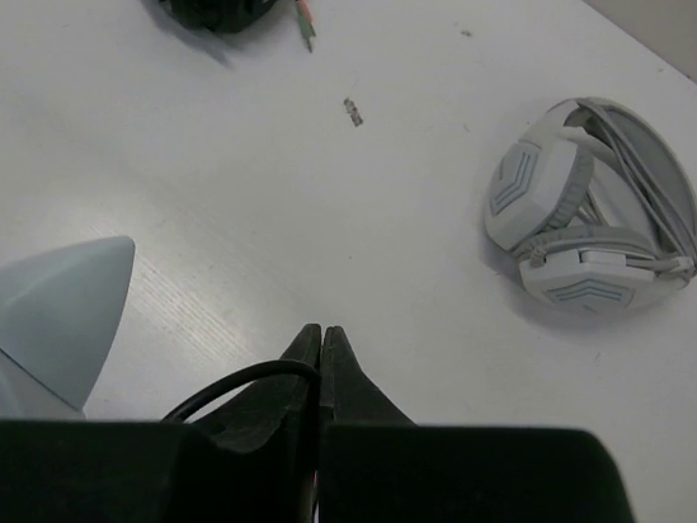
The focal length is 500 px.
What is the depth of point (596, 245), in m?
0.36
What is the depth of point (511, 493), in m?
0.03
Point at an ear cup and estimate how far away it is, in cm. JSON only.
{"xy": [620, 239], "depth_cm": 36.5}
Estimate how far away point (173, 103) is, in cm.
45.1
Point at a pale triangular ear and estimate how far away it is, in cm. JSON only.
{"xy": [50, 309], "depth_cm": 13.3}
